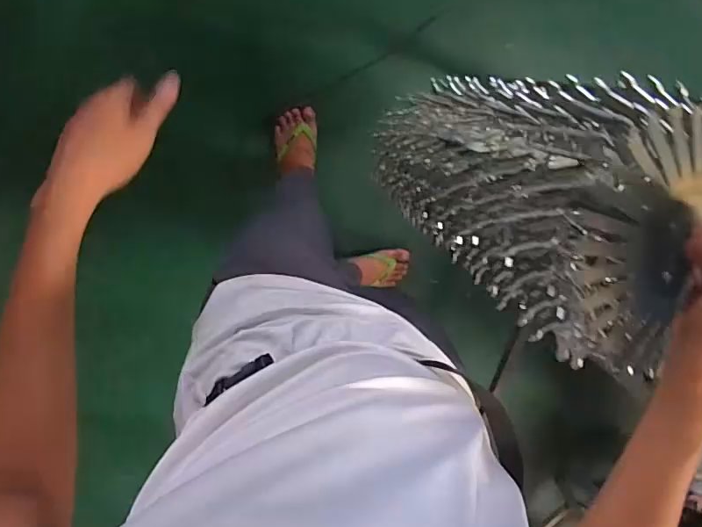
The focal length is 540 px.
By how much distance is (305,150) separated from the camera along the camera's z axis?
4.357 ft

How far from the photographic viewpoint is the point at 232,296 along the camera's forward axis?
49.5cm

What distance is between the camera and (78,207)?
36.8 cm

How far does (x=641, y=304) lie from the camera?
0.354 m

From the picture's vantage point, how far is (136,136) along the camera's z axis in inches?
16.26

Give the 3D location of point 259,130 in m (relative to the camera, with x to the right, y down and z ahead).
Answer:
(-0.234, -0.339, 1.337)

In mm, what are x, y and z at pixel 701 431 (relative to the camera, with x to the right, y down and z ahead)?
(242, 115, 303)

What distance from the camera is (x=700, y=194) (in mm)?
328

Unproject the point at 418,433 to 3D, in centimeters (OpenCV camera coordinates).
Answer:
(4.0, 10.2, 31.3)

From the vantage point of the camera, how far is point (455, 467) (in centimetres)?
28.6

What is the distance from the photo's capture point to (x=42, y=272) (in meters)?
0.336

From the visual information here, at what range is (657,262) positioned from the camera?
0.349 meters
